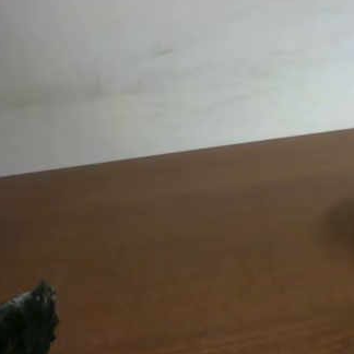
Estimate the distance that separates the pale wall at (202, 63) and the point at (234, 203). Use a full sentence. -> Taking depth into account, the pale wall at (202, 63) and the point at (234, 203) are 0.24 m apart.
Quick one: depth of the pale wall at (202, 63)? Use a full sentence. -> The z-distance from the camera to the pale wall at (202, 63) is 0.57 m.
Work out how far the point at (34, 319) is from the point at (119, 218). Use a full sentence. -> The actual distance between the point at (34, 319) and the point at (119, 218) is close to 0.39 m.
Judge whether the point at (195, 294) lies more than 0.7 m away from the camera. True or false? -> False
